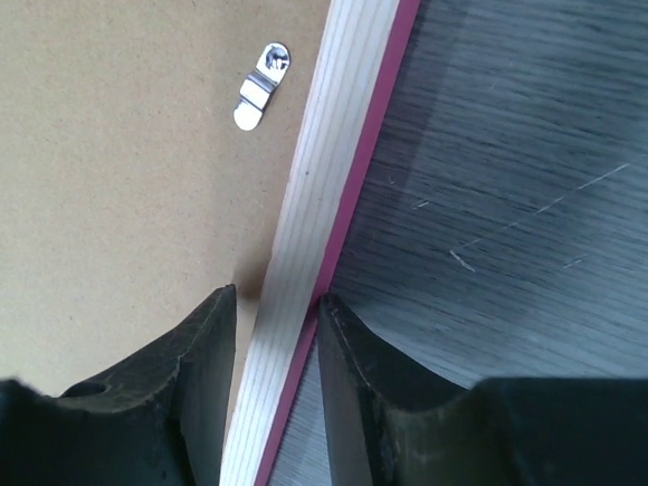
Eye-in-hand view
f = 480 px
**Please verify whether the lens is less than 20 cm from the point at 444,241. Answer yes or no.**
Yes

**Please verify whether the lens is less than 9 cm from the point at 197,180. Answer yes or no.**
No

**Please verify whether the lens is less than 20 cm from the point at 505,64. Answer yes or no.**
Yes

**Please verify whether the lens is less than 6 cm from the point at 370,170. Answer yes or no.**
No

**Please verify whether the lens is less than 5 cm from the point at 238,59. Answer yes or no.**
No

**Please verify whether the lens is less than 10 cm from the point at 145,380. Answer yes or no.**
Yes

